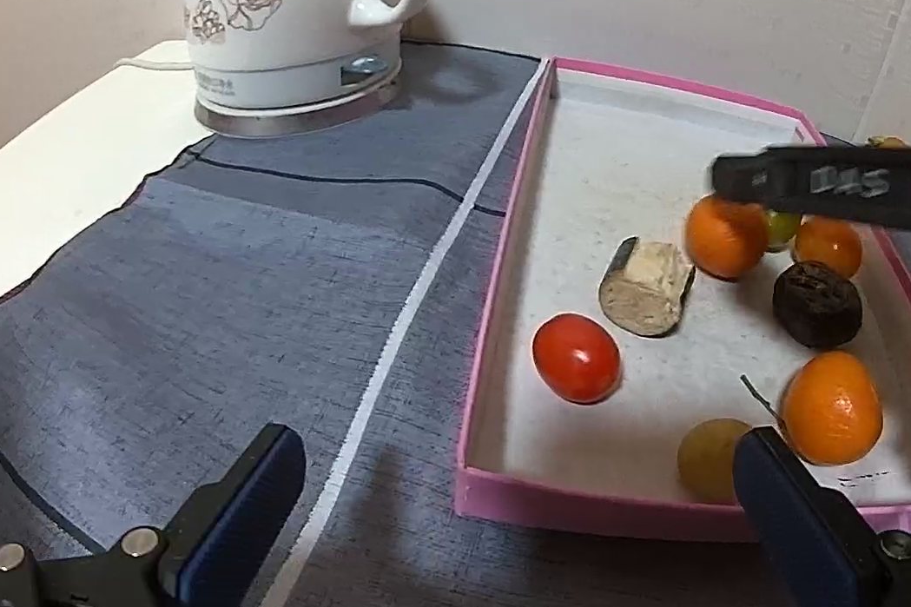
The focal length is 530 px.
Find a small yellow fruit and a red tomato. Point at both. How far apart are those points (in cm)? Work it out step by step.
Small yellow fruit: at (708, 450), depth ≈ 14.6 cm
Red tomato: at (573, 352), depth ≈ 16.6 cm
Gap across the image ≈ 4.9 cm
Depth gap = 16.6 − 14.6 = 2.0 cm
Total distance = √(gap across the image² + depth gap²) = √(4.9² + 2.0²) = 5.3 cm
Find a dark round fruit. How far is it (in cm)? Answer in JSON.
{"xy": [815, 305], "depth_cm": 19.7}
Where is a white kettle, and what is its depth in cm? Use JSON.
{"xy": [293, 18], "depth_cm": 25.4}
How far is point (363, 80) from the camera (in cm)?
30.8
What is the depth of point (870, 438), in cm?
14.5
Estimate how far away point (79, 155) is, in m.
0.273
